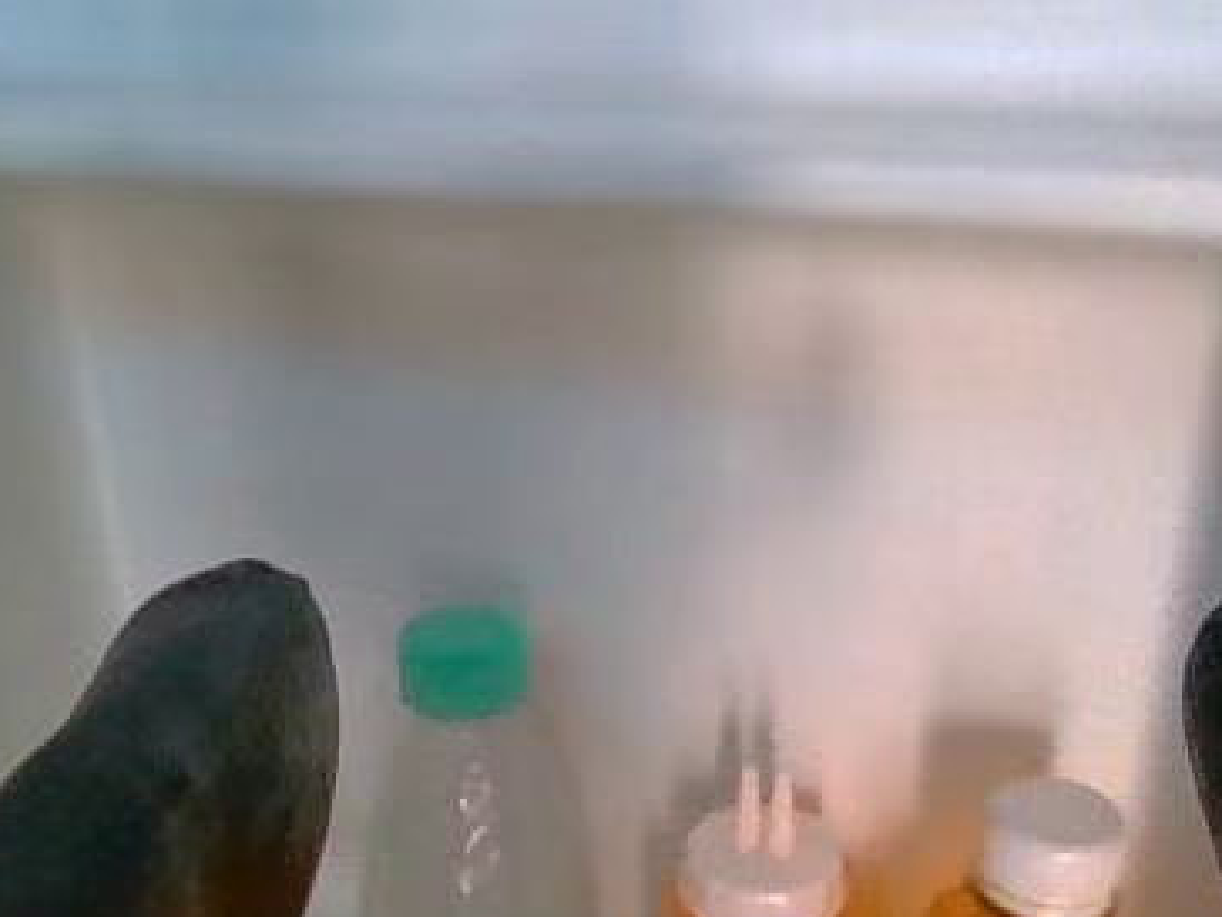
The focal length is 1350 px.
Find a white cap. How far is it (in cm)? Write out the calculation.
Location: (1052, 831)
Edges: (983, 843), (1123, 862)
Size in the image = √((1123 - 983)² + (862 - 843)²) = 141 px
Real size ≈ 2.6 cm
Distance = focal length × real size / size in the image = 1350 × 2.6 / 141 = 24.9 cm
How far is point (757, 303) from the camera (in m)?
0.260
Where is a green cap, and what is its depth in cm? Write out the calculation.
Location: (464, 653)
Edges: (401, 663), (528, 663)
Size in the image = 528 - 401 = 127 px
Real size ≈ 2.8 cm
Distance = focal length × real size / size in the image = 1350 × 2.8 / 127 = 29.8 cm
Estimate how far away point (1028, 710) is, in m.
0.283
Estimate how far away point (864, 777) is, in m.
0.303
